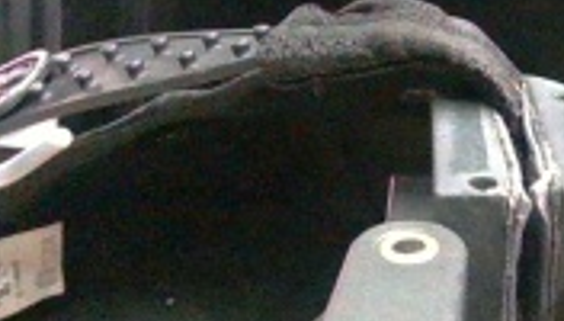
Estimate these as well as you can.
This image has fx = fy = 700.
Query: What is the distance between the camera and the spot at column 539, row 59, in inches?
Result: Roughly 44.4 inches
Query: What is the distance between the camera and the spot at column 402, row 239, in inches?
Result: Roughly 3.0 inches
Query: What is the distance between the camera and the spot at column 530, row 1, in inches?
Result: Roughly 43.8 inches
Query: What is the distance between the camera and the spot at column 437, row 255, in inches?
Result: Roughly 2.8 inches
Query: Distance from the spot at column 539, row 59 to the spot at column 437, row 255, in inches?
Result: Roughly 45.3 inches
